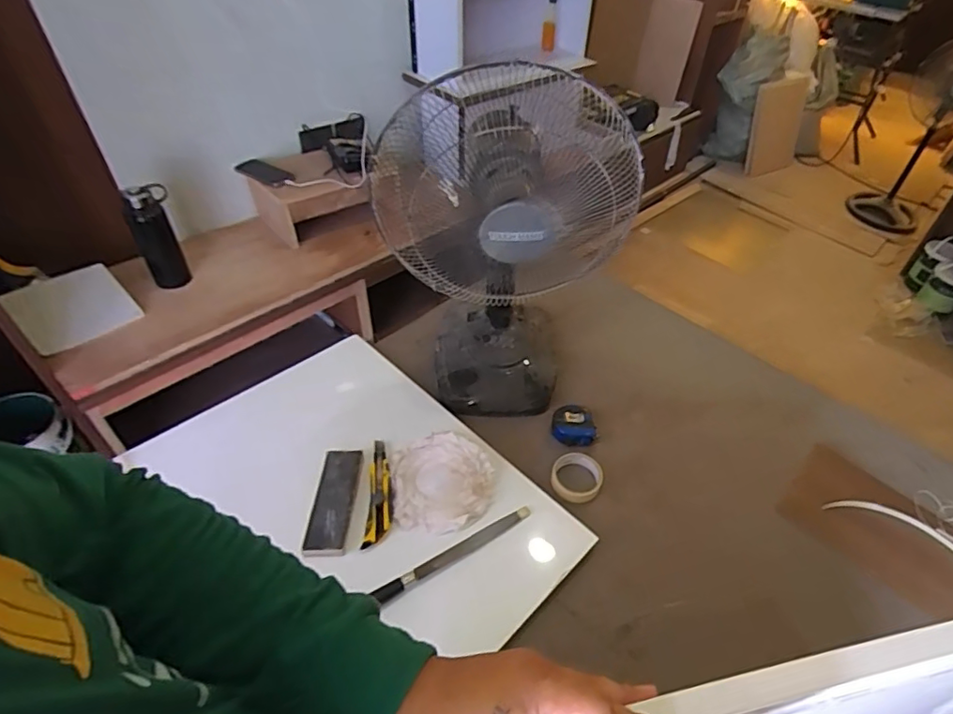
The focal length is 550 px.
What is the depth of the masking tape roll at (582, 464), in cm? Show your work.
Edges: (550, 478), (603, 478)
Actual size across the view: about 9.6 cm
Apparent size = 603 - 550 = 53 px
Depth = focal length * actual size / apparent size = 550 * 9.6 / 53 = 99.6 cm
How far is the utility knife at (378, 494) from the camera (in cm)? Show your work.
Edges: (378, 440), (366, 549)
Actual size across the view: about 17.8 cm
Apparent size = sqrt((378 - 366)^2 + (549 - 440)^2) = 110 px
Depth = focal length * actual size / apparent size = 550 * 17.8 / 110 = 89.0 cm
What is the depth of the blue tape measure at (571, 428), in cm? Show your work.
Edges: (550, 428), (597, 428)
Actual size across the view: about 9.0 cm
Apparent size = 597 - 550 = 47 px
Depth = focal length * actual size / apparent size = 550 * 9.0 / 47 = 105.3 cm
